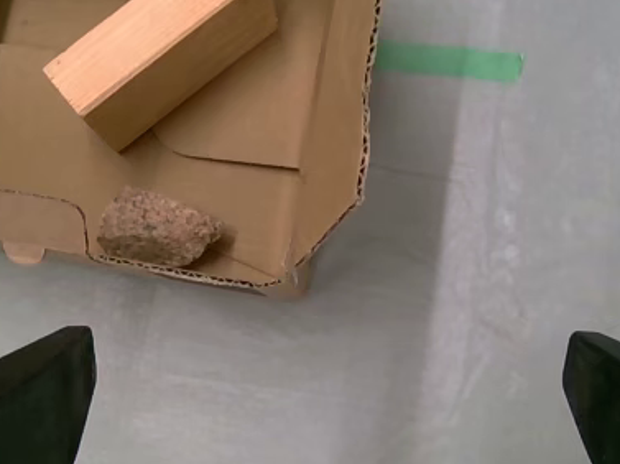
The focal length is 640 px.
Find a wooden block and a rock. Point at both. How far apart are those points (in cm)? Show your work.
Wooden block: pixel (201, 15), depth ≈ 33.2 cm
Rock: pixel (145, 227), depth ≈ 35.4 cm
Offset across the image ≈ 11.5 cm
Depth offset = 35.4 - 33.2 = 2.2 cm
Total distance = sqrt(offset across the image^2 + depth offset^2) = sqrt(11.5^2 + 2.2^2) = 11.7 cm
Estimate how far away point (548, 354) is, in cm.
34.6
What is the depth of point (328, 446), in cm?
35.0
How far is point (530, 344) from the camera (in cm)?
34.8
